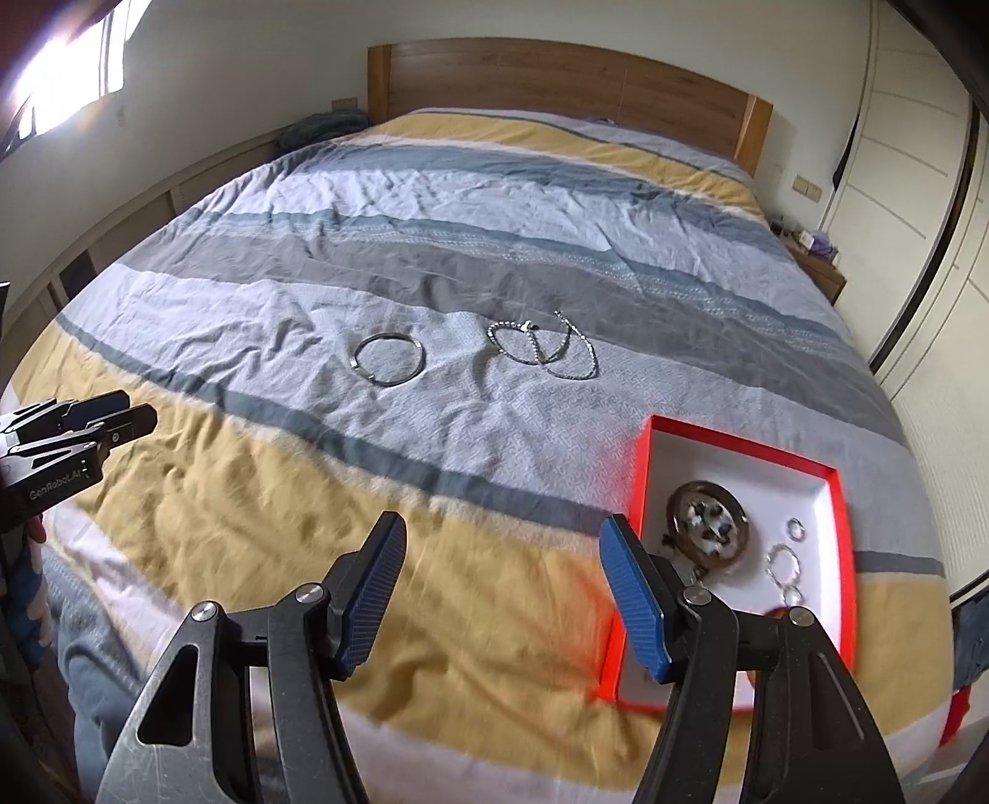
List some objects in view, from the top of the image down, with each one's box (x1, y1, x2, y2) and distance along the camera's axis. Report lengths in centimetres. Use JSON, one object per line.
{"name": "red and white box", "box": [597, 416, 856, 711], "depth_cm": 27.0}
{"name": "silver ring", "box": [785, 518, 807, 542], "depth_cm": 25.4}
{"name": "silver ring", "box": [781, 584, 805, 607], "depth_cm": 21.8}

